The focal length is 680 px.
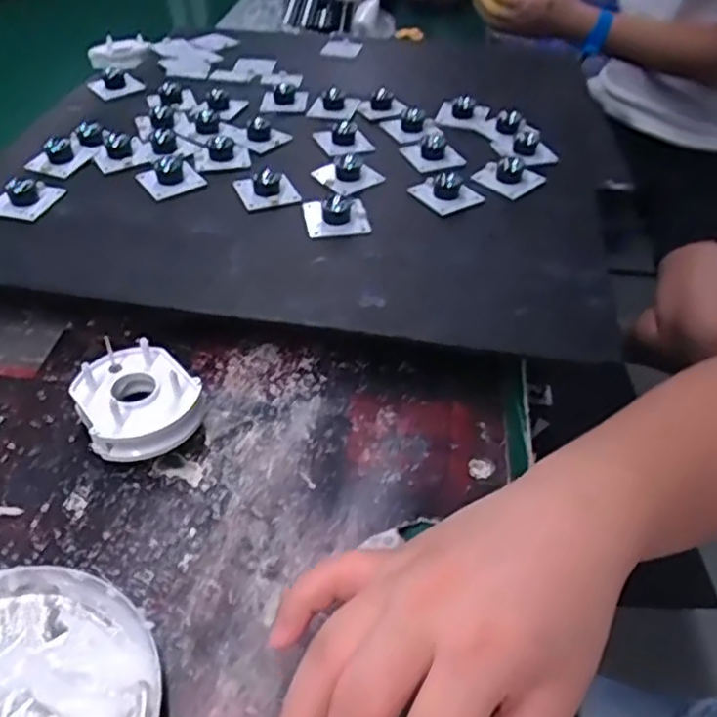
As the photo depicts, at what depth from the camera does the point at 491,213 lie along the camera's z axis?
0.522m

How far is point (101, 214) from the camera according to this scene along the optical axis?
503 millimetres

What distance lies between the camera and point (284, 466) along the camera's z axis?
37.1cm

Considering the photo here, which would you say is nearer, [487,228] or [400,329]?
[400,329]

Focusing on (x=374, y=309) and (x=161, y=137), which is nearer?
(x=374, y=309)

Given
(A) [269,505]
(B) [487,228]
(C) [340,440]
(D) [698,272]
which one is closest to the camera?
(A) [269,505]

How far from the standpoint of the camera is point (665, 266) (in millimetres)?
1038

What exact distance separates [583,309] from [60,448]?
328 millimetres

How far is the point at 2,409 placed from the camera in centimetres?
40.1

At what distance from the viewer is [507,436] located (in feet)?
1.296

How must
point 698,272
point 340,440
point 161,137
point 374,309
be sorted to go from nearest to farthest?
point 340,440 < point 374,309 < point 161,137 < point 698,272

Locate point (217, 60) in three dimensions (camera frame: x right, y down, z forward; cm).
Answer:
(-15.8, -33.3, 76.3)

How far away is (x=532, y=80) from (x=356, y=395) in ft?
2.536

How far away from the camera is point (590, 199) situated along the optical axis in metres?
0.570

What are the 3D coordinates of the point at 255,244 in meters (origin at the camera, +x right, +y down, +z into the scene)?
(-0.071, -0.079, 0.473)

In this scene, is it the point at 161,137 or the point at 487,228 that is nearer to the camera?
the point at 487,228

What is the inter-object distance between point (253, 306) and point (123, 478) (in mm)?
128

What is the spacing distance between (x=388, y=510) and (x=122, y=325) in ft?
0.741

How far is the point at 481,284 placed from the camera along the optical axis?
448mm

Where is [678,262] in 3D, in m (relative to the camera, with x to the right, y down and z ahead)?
(0.475, -0.143, 1.014)

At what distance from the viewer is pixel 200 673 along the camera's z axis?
29.1 centimetres

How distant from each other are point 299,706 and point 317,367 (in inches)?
9.61

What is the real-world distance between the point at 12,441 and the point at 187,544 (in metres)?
0.126
